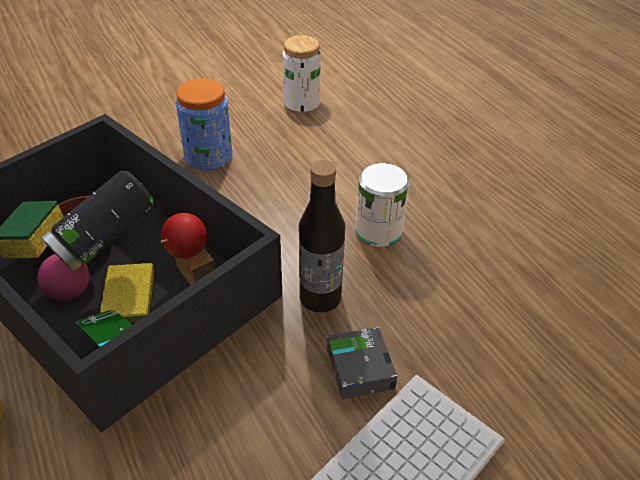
> Range to the jar at (301, 73), in cm? No need to be exact.
122 cm or so.
> depth of the card at (103, 326)
[cm] No need to be exact.
About 85 cm from the camera.
> Estimate the true distance between the ball at (62, 279) and the jar at (301, 73). [cm] No need to be exact.
Close to 58 cm.
